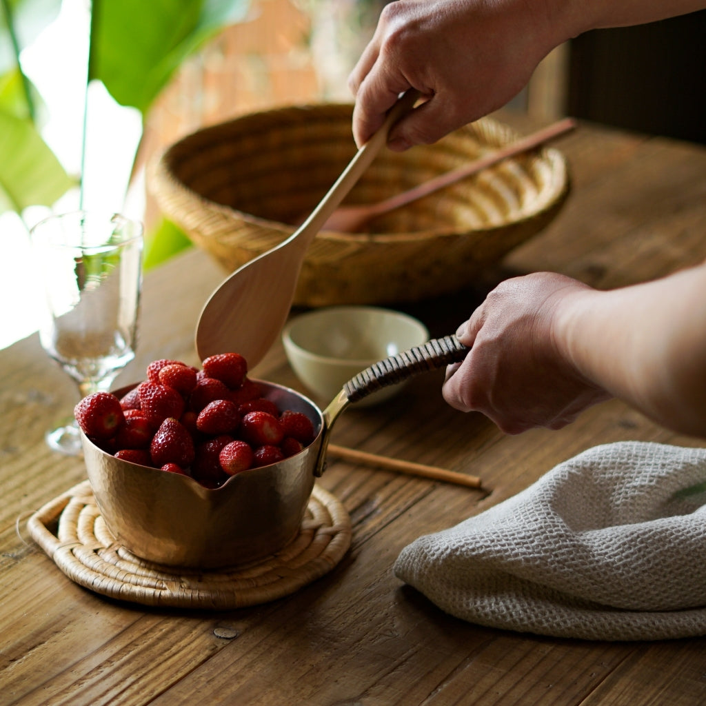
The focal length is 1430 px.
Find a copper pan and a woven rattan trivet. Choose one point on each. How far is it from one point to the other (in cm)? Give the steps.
Copper pan: pixel (246, 494), depth ≈ 83.6 cm
Woven rattan trivet: pixel (174, 585), depth ≈ 85.3 cm
Offset across the image ≈ 7.2 cm
Depth offset = 85.3 - 83.6 = 1.7 cm
Distance = √(offset across the image² + depth offset²) = √(7.2² + 1.7²) = 7.4 cm
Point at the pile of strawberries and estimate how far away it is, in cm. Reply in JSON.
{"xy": [195, 420], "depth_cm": 87.6}
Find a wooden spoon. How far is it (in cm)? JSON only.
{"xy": [278, 270], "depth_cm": 98.8}
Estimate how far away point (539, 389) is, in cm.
83.0
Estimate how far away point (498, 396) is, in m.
0.85
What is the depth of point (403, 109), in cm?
101.0
